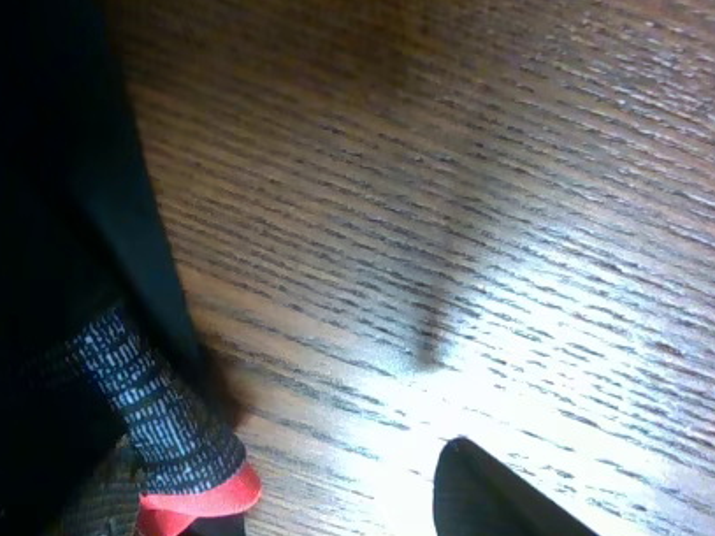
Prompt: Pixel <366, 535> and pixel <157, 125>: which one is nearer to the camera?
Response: Pixel <157, 125>.

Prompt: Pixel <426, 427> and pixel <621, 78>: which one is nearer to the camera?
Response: Pixel <621, 78>.

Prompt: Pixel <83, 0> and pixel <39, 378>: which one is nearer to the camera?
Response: Pixel <83, 0>.

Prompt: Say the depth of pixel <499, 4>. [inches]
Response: Approximately 3.2 in.

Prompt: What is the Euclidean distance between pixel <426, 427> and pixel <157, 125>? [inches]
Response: Approximately 3.0 in.

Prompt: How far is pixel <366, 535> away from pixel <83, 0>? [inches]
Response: Approximately 4.8 in.

